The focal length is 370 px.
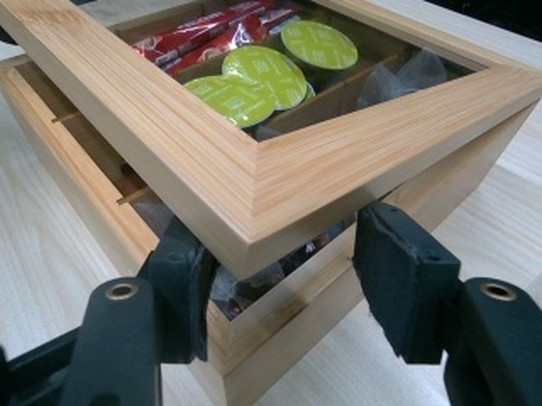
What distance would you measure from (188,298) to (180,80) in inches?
6.73

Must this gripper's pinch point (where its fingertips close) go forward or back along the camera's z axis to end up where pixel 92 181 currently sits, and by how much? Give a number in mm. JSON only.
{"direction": "forward", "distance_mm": 39}

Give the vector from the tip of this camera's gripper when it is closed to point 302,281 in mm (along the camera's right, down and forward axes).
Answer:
(7, 21, 14)

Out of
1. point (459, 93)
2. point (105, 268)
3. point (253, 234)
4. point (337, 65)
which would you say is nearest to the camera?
point (253, 234)

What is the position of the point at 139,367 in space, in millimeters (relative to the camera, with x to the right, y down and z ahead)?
(-18, 23, 50)

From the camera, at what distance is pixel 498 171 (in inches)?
11.21

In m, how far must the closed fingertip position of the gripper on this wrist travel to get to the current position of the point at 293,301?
0.028

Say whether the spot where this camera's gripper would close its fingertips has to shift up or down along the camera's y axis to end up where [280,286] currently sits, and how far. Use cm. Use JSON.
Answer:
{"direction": "down", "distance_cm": 2.2}

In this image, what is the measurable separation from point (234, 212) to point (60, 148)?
13.1 cm

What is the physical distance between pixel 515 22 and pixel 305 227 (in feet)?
7.344

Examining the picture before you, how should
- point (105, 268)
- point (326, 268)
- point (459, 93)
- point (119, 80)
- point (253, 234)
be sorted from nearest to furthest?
point (253, 234)
point (119, 80)
point (326, 268)
point (459, 93)
point (105, 268)

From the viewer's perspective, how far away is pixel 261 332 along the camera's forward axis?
0.115 meters

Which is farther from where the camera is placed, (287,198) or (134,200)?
(134,200)

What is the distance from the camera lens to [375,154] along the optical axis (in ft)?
0.317

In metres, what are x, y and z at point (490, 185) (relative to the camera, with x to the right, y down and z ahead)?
(0.159, -0.013, 0.274)

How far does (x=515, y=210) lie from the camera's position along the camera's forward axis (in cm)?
25.9

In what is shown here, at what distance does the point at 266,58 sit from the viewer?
0.231m

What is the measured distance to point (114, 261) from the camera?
19.5 centimetres

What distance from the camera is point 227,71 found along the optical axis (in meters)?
0.216

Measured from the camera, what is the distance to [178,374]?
0.173 metres

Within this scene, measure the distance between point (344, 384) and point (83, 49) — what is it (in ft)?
0.600

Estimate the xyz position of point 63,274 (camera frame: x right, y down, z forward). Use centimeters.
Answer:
(-11.9, 4.1, 20.4)

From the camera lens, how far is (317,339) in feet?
0.589

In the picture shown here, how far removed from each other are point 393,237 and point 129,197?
10.8 centimetres

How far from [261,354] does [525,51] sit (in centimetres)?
46.6

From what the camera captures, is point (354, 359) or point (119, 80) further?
point (354, 359)

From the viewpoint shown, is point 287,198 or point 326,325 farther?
point 326,325
